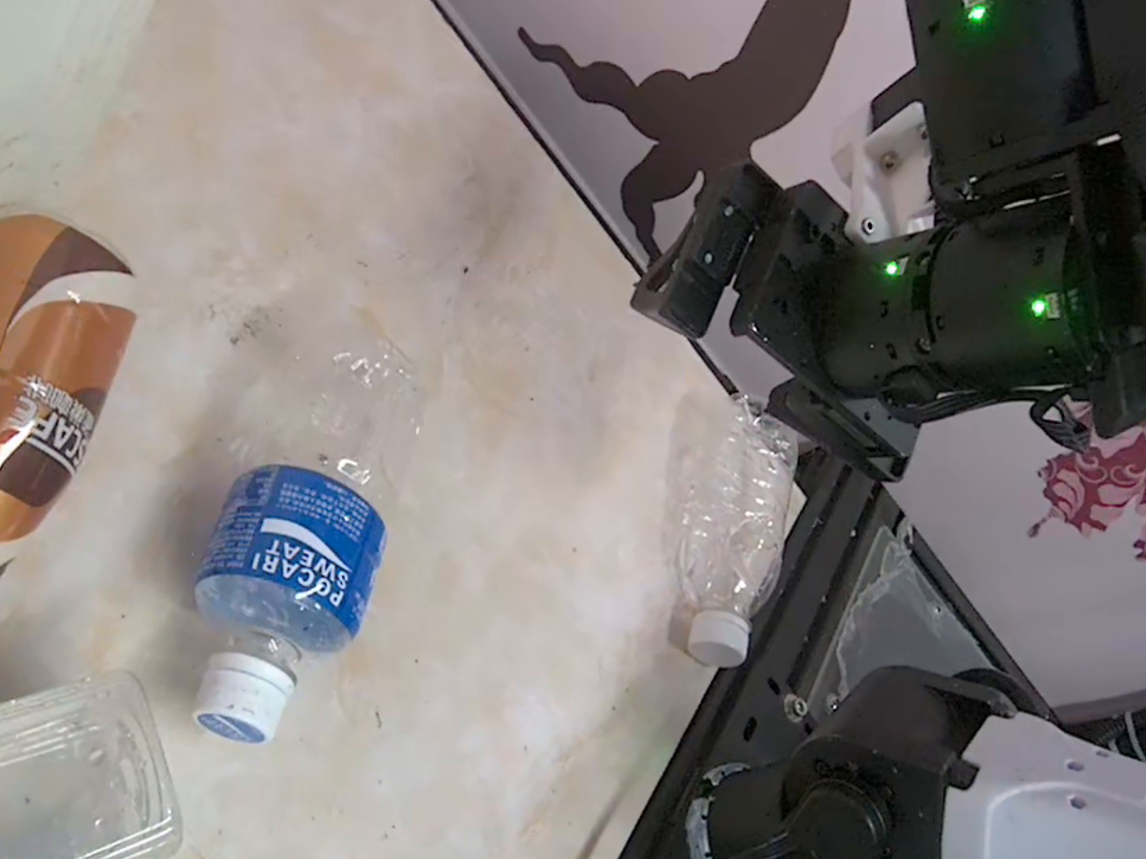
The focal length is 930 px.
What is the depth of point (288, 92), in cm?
49.1
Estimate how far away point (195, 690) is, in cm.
36.1
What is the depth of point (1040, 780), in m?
0.347
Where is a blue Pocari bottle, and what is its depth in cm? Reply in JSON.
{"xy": [330, 412], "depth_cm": 43.9}
